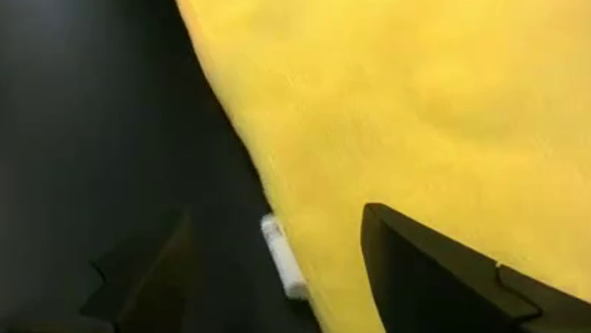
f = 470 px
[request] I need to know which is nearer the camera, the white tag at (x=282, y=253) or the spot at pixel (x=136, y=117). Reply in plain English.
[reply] For the white tag at (x=282, y=253) versus the spot at pixel (x=136, y=117), closer to the camera is the white tag at (x=282, y=253).
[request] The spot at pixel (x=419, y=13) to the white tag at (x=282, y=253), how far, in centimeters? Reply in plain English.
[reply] In the real scene, the spot at pixel (x=419, y=13) and the white tag at (x=282, y=253) are separated by 10.1 centimetres, point to point.
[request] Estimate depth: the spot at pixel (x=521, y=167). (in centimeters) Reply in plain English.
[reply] The spot at pixel (x=521, y=167) sits 14.6 centimetres from the camera.
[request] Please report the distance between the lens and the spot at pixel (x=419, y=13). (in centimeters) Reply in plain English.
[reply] Seen from the camera, the spot at pixel (x=419, y=13) lies at a depth of 17.6 centimetres.
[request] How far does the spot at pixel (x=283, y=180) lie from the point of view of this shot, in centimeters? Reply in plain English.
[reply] In this image, the depth of the spot at pixel (x=283, y=180) is roughly 14.8 centimetres.
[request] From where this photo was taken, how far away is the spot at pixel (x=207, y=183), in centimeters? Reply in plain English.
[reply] From the look of it, the spot at pixel (x=207, y=183) is 15.9 centimetres from the camera.
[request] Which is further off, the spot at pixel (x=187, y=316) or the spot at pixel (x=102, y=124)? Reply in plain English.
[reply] Of the pair the spot at pixel (x=187, y=316) and the spot at pixel (x=102, y=124), the one farther out is the spot at pixel (x=102, y=124).
